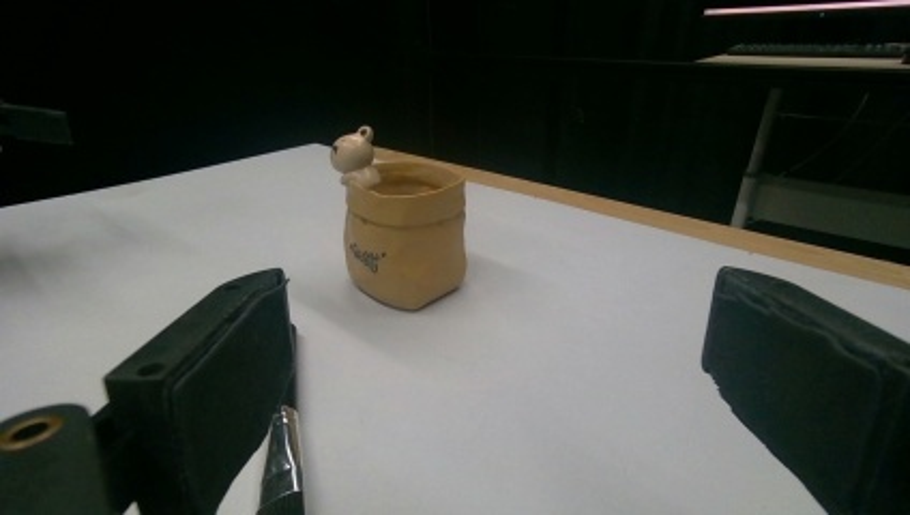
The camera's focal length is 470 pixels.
The small tan sack-shaped pot seen at <406, 260> has a width of 8 centimeters.
